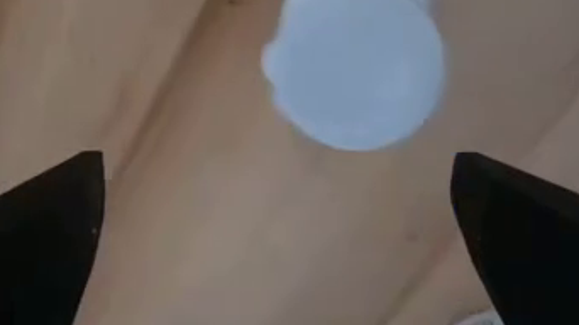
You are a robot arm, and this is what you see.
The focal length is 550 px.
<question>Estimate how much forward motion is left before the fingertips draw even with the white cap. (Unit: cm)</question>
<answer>2.1 cm</answer>
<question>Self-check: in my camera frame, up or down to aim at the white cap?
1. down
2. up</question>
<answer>2.</answer>
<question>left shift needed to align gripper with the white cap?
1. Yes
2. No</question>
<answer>2.</answer>
